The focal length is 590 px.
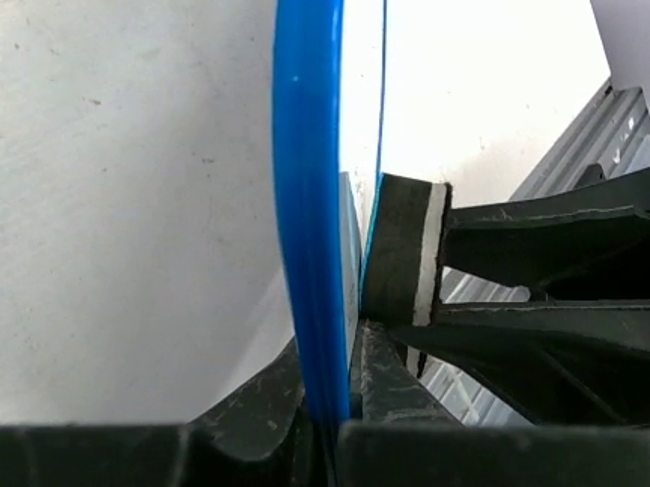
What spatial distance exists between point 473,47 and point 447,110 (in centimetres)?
7.2

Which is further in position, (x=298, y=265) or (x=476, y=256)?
(x=476, y=256)

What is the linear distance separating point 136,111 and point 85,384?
120 mm

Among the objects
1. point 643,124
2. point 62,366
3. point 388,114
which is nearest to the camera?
point 62,366

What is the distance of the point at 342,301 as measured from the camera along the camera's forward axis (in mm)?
71

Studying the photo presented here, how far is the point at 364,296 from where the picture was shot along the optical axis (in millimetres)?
145

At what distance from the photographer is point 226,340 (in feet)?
0.96

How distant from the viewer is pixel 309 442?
0.08 m

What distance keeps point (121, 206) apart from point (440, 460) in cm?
25.0

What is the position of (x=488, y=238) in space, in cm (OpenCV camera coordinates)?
(4.8, -0.2, 17.1)

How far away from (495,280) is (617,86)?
67.1 cm

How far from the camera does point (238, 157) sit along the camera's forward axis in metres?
0.31

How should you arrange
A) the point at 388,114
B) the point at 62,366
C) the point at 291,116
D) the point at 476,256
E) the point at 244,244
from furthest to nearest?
1. the point at 388,114
2. the point at 244,244
3. the point at 62,366
4. the point at 476,256
5. the point at 291,116

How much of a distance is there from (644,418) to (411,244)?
9.2 centimetres

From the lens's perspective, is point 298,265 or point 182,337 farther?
point 182,337

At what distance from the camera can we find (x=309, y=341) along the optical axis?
0.07 metres

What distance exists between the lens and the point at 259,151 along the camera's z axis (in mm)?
316

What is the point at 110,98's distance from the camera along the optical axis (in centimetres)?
26.4

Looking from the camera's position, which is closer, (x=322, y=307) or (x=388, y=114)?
(x=322, y=307)

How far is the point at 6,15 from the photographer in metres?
0.24

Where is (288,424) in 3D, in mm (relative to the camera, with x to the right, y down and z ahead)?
(-5, 25, 80)

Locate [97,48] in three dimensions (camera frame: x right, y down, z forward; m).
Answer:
(-0.097, -0.083, 0.262)

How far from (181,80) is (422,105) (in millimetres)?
189
